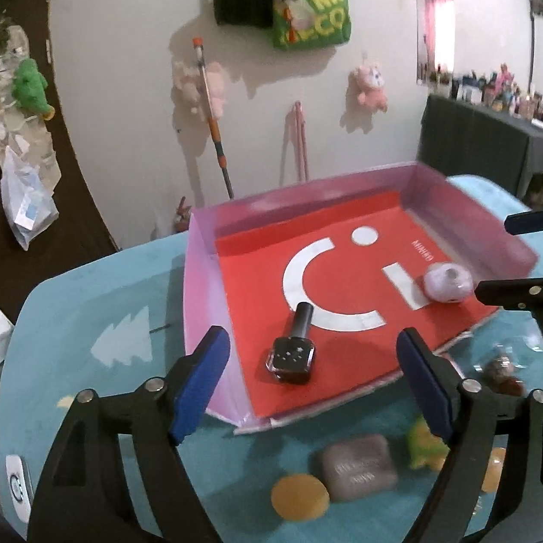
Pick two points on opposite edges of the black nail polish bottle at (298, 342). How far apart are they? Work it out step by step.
Physical size ≈ 3.1 cm
Endpoints: (277, 337), (315, 347)
Apparent size = √((315 - 277)² + (347 - 337)²) = 39 px
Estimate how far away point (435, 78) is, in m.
1.093
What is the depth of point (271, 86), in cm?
95.4
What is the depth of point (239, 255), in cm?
31.2
